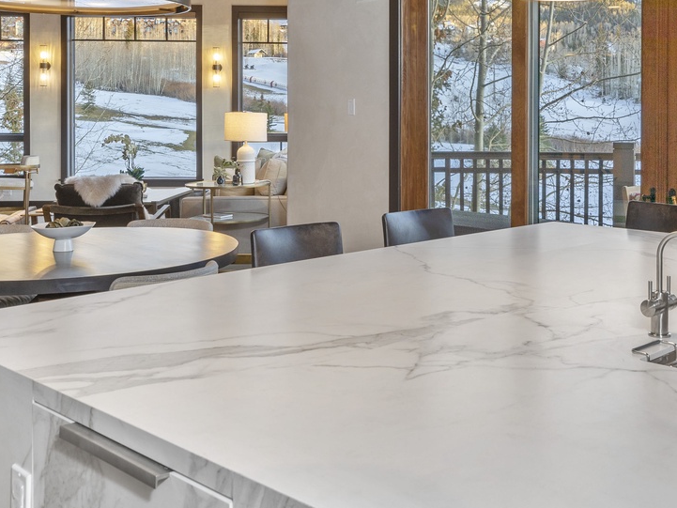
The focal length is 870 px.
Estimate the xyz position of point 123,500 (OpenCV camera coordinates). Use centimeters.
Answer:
(-28, 32, 124)

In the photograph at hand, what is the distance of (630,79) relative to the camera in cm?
414

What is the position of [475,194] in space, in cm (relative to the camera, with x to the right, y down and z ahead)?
(80, -35, 500)

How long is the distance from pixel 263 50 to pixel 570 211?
26.4ft

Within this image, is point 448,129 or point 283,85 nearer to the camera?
point 448,129

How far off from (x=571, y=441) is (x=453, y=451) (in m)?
0.15

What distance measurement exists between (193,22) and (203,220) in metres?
7.55

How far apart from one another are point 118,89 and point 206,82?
1.23 m

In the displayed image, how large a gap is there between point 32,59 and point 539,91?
9.23 m

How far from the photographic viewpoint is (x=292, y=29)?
594 centimetres

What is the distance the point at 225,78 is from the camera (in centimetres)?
1182

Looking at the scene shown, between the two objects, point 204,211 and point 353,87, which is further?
point 204,211

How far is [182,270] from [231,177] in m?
5.90

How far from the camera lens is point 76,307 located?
1899mm

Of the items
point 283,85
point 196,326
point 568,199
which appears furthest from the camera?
point 283,85

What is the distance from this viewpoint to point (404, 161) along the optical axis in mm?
5253

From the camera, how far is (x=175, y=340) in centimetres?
159

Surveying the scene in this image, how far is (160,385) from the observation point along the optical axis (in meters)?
1.34

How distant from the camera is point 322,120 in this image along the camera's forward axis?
5.79 meters

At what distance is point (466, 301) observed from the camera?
1.85 metres

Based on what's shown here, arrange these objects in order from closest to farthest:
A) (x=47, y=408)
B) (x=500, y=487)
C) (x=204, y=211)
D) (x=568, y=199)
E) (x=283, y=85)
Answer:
(x=500, y=487)
(x=47, y=408)
(x=568, y=199)
(x=204, y=211)
(x=283, y=85)

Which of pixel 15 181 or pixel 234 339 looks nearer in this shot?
pixel 234 339

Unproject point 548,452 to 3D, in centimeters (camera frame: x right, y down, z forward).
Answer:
(25, 23, 102)
